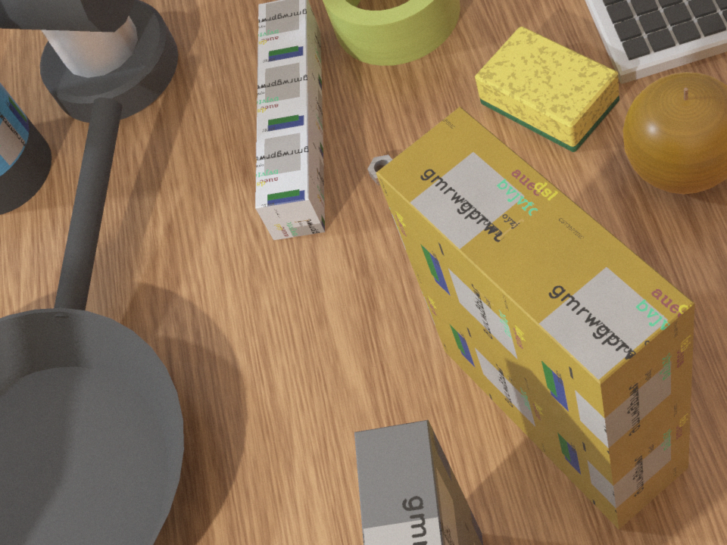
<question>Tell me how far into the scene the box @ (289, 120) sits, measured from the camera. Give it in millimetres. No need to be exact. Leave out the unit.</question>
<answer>844</answer>
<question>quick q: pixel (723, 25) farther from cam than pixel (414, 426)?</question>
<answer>yes</answer>
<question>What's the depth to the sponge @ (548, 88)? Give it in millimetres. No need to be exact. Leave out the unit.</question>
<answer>819</answer>
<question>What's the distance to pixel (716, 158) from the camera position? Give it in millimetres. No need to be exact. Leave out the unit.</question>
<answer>735</answer>
